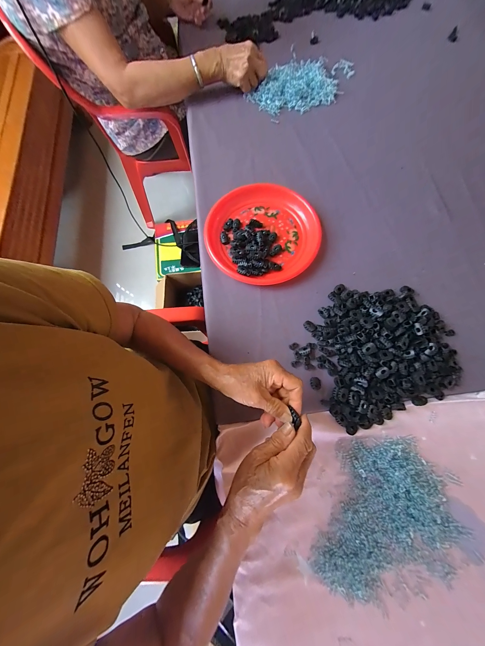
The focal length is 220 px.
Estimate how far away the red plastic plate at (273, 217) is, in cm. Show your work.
Endpoints: (203, 234), (322, 234)
True span: about 24.1 cm
Span in the image = 322 - 203 = 119 px
Distance = focal length * true span / span in the image = 220 * 24.1 / 119 = 44.6 cm
